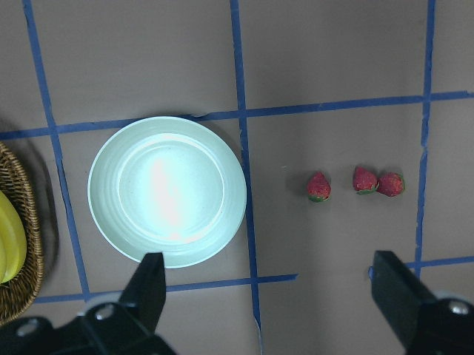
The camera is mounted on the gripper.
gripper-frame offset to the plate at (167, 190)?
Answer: Left 117 millimeters, then down 40 millimeters, then forward 287 millimeters.
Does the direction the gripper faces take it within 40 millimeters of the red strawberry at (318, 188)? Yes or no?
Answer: No.
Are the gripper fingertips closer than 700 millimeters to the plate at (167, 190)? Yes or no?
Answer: Yes.
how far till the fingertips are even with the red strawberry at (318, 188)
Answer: 281 millimeters.
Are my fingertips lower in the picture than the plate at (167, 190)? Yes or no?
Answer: Yes.
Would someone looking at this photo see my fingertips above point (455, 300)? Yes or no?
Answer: Yes.
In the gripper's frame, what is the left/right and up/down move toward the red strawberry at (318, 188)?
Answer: Right 78 millimeters, then down 34 millimeters.
